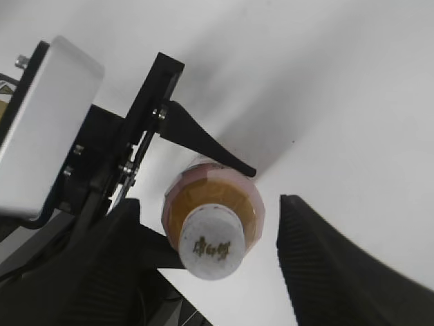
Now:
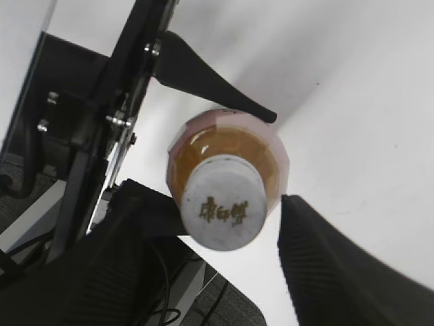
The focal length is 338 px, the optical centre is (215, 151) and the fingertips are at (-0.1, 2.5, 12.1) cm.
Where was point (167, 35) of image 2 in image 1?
[171, 103]
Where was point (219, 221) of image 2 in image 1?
[208, 256]
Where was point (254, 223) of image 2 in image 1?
[235, 259]
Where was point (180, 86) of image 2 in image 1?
[179, 143]
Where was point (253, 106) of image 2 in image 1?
[238, 162]
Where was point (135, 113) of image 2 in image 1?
[140, 162]
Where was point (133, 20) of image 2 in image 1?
[144, 90]
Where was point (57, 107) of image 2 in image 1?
[81, 157]
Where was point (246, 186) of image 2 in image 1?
[229, 230]
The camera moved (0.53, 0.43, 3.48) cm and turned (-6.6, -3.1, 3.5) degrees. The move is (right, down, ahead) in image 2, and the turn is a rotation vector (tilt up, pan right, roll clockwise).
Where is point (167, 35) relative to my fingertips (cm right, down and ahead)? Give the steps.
Match in image 1: (171, 103)
Lens distortion: small
With the camera's turn undone = (171, 103) rotated by (6.6, 3.1, -3.5) degrees = (185, 65)
Shift in y = 65 − 35 = 30 px
Pixels from centre = 65 − 151 = -86 px
Depth = (focal length × move down − pixels from centre × move ahead) ÷ shift = (338 × 0.43 − (-86) × 3.48) ÷ 30 = (145.34 − (-299.28)) ÷ 30 = 444.62 ÷ 30 = 14.8 cm
Right of the camera = (x − centre x) × depth ÷ focal length = (167 − 215) × 14.8 ÷ 338 = -2.1 cm
Down from the camera = (y − centre y) × depth ÷ focal length = (35 − 151) × 14.8 ÷ 338 = -5.1 cm
From the fingertips = (right, down, depth) − fingertips = (-2.1, -5.1, 14.8) − (-0.1, 2.5, 12.1) = (-2.0, -7.6, 2.7) cm
Between the fingers? no
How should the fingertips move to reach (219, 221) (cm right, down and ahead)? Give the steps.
Match in image 1: (208, 256)
Lens distortion: small
With the camera's turn undone = (208, 256) rotated by (6.6, 3.1, -3.5) degrees = (231, 214)
Shift in x = 231 − 219 = 12 px
Pixels from centre = 231 − 215 = 16 px
Depth = (focal length × move right − pixels from centre × move ahead) ÷ shift = (338 × 0.53 − 16 × 3.48) ÷ 12 = (179.14 − 55.68) ÷ 12 = 123.46 ÷ 12 = 10.3 cm
Right of the camera = (x − centre x) × depth ÷ focal length = (219 − 215) × 10.3 ÷ 338 = 0.1 cm
Down from the camera = (y − centre y) × depth ÷ focal length = (221 − 151) × 10.3 ÷ 338 = 2.1 cm
From the fingertips = (right, down, depth) − fingertips = (0.1, 2.1, 10.3) − (-0.1, 2.5, 12.1) = (0.2, -0.4, -1.8) cm
Between the fingers? maybe
